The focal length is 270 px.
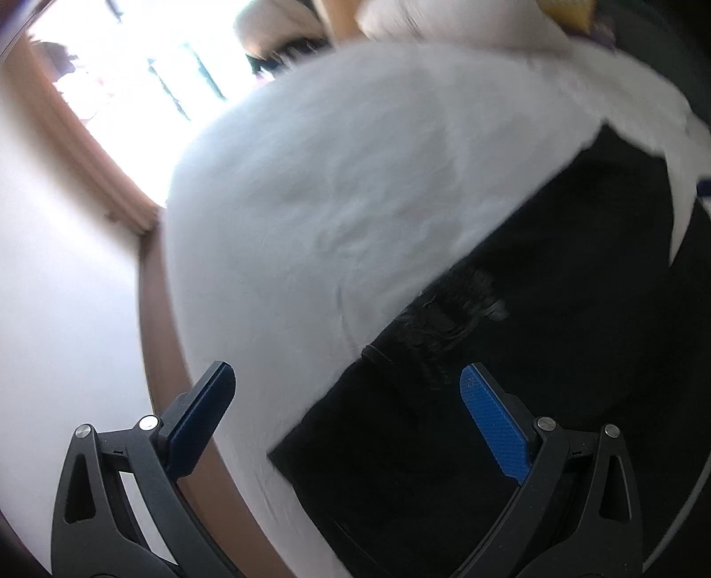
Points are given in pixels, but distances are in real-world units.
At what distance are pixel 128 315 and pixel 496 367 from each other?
1629mm

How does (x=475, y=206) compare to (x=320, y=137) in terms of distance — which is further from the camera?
(x=320, y=137)

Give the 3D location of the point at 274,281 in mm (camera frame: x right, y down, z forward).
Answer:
(-82, -8, 289)

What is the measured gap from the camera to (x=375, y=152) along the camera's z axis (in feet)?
1.18

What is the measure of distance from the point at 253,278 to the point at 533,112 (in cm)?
54.1

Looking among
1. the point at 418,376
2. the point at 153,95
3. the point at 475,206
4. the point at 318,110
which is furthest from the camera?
the point at 153,95

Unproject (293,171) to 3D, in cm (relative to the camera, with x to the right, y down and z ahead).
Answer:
(-8.7, -18.0, 39.0)

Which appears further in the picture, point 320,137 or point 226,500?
point 226,500

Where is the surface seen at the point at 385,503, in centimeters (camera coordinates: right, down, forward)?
(2.6, 16.0, 15.6)

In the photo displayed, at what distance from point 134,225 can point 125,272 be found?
0.56 metres

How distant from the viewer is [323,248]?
0.958 feet

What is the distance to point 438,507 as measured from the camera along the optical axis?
14.4cm

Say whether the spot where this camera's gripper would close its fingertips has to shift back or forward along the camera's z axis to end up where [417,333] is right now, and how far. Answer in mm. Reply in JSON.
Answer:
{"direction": "forward", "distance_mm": 84}

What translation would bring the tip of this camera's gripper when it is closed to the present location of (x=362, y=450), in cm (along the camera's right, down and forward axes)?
(1.0, 8.7, 5.0)

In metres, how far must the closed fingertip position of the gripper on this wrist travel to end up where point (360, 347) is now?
0.10

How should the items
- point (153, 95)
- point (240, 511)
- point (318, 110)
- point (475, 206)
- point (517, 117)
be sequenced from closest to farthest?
point (475, 206) → point (517, 117) → point (318, 110) → point (240, 511) → point (153, 95)

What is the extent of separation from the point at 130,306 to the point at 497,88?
5.976ft

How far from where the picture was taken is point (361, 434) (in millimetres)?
187

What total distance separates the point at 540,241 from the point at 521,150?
0.17 metres

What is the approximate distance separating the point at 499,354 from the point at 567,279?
4.19 inches

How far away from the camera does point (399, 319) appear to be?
224 mm

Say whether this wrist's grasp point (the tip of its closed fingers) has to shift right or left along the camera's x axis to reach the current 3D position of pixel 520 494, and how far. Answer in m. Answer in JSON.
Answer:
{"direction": "right", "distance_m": 0.039}

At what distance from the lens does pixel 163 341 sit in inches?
46.12

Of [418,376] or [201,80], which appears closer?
[418,376]

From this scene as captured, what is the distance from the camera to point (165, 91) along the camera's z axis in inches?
52.85

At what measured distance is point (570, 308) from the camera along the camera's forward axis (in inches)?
7.29

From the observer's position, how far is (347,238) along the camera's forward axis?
0.950ft
